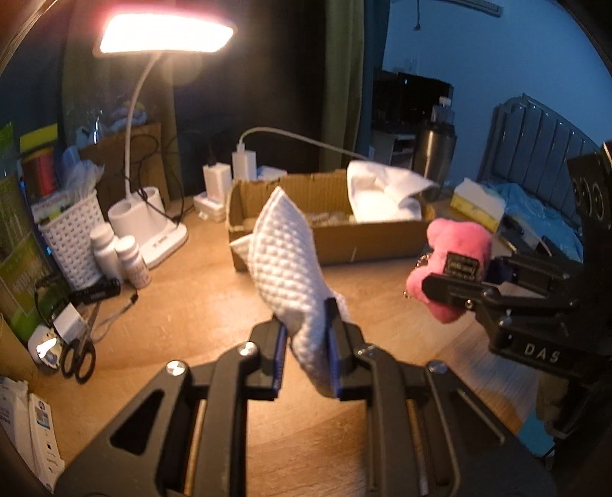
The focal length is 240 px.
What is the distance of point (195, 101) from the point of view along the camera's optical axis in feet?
1.858

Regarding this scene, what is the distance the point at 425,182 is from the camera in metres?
0.283

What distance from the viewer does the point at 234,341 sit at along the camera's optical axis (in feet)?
0.673

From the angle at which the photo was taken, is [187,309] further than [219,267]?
No

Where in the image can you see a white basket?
[75,237]

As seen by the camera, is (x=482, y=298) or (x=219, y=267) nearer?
(x=482, y=298)

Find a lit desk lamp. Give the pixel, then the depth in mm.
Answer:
[153,226], 298 mm

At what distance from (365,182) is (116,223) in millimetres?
345

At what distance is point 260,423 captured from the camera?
14.6cm

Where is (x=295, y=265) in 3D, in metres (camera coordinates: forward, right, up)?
(0.101, -0.004, -0.008)

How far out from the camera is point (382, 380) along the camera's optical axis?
0.206 feet

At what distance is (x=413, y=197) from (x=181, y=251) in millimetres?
339

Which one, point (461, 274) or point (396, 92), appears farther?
point (396, 92)

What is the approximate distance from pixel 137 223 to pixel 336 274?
28.2 centimetres

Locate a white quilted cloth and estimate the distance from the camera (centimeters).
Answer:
[285,252], 10.2 centimeters

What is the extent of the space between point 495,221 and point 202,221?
0.554 meters

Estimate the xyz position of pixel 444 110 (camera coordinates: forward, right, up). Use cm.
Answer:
(43.6, 35.4, 34.4)

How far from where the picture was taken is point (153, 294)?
0.238 metres

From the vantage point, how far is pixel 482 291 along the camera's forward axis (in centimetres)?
10.7

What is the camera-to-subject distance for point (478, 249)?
127mm
